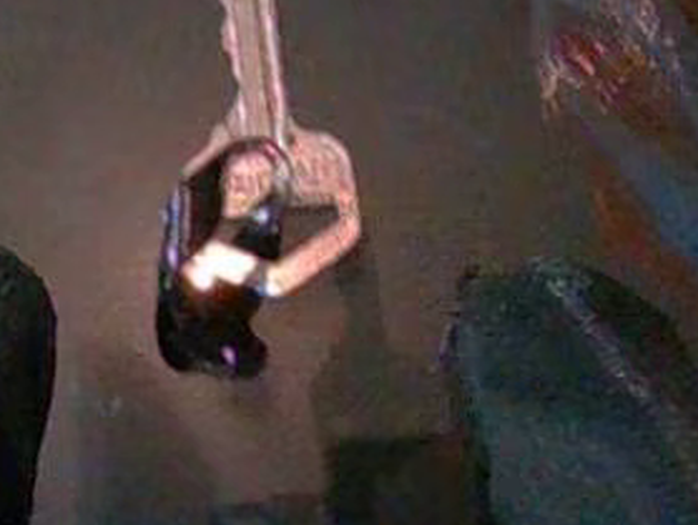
1. Is pixel (312, 375) nearer to the point the photo was taken from than pixel (8, 41)?
yes
2. From the camera, how far is pixel (571, 345)? Reply in plain English.
Around 8.4 cm.
3. Pixel (445, 197) closer than 7.9 cm to the lens?
no
4. If you stretched a string from pixel (598, 388) straight to pixel (445, 197), how long would it be? Reply in plain English.
That's roughly 7.3 cm.
5. How much deeper does pixel (89, 38) sit in the image than pixel (598, 388)? Reply in plain English.
Depth difference is 9.4 cm.
